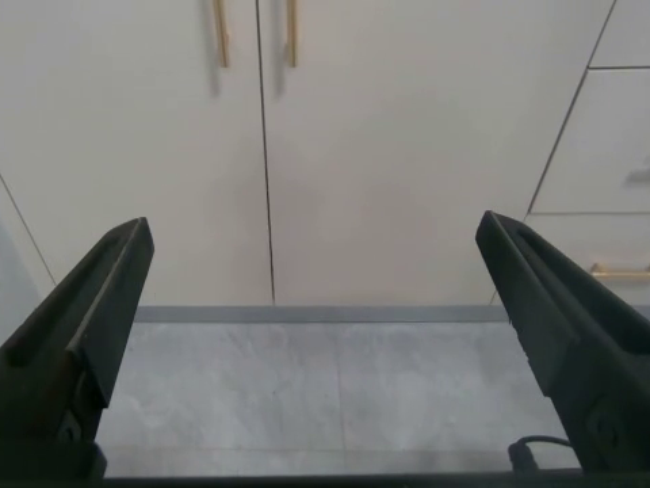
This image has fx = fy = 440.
(1) camera to the surface at (224, 228) distance pls
Solution: 690 millimetres.
(2) camera to the surface at (459, 151) distance pls
Solution: 630 millimetres.
(3) camera to the surface at (492, 193) distance pls
Solution: 678 millimetres.
(4) camera to the surface at (221, 64) distance pls
Solution: 511 millimetres.
